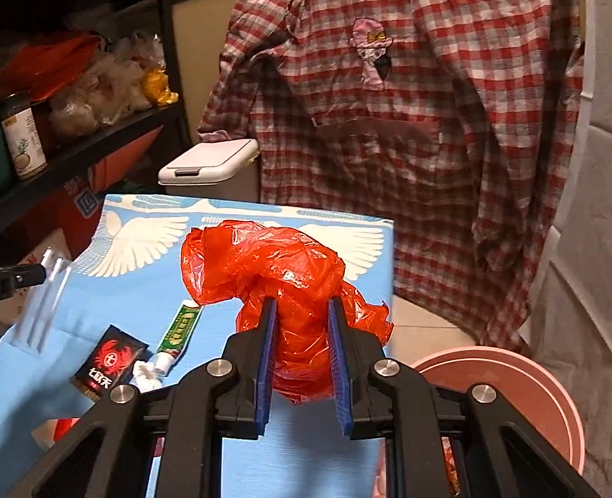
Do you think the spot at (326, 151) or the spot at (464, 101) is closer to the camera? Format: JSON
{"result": "spot at (464, 101)"}
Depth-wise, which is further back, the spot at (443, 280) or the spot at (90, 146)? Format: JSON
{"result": "spot at (443, 280)"}
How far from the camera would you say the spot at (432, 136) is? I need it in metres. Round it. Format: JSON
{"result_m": 0.52}
